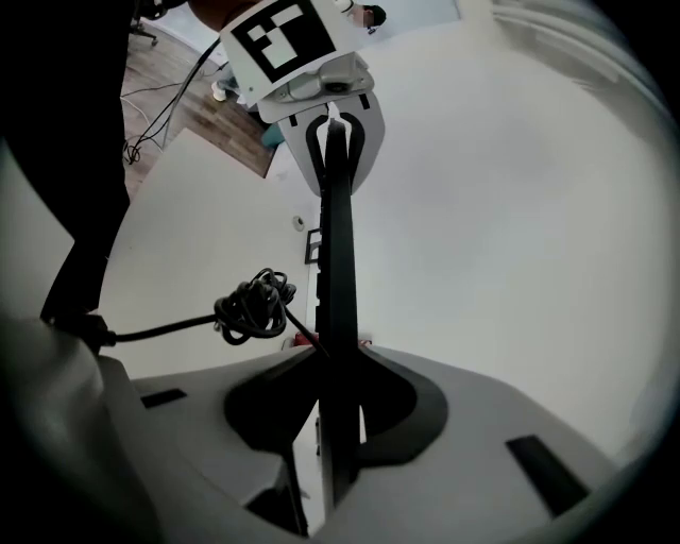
The estimated distance from the keyboard at [336, 266] to point [329, 201] is 2.1 inches.
The segment joining point [315, 207] and point [283, 250] has a length of 12.1 inches.
Measured from the camera, the keyboard at [336, 266] is 4.2 inches away.
In this image, the depth of point [446, 247] is roughly 16.0 inches.
